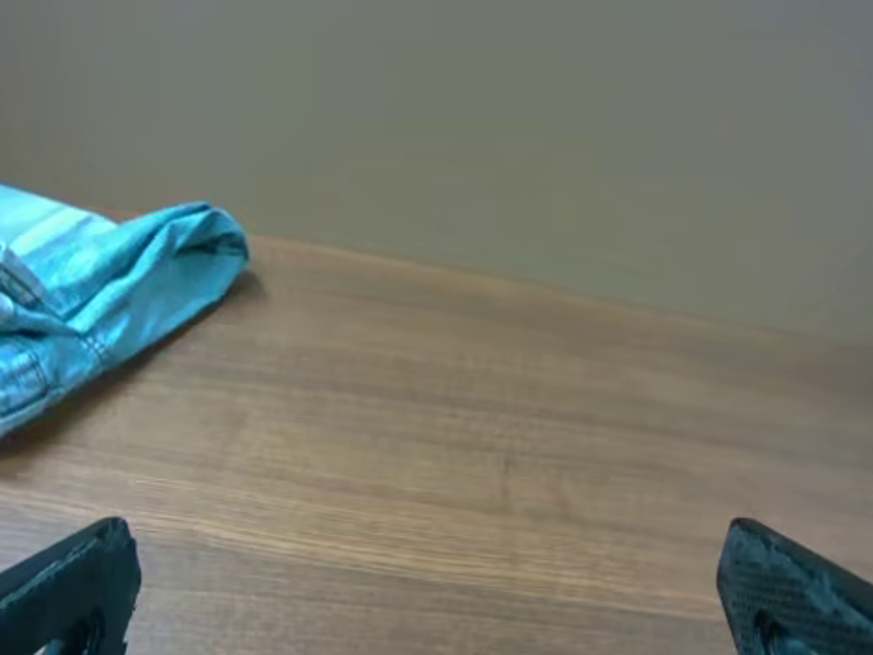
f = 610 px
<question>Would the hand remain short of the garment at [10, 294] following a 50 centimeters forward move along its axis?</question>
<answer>No.</answer>
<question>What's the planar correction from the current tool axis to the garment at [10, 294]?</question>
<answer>Left by 22.0 centimeters, down by 4.5 centimeters.</answer>
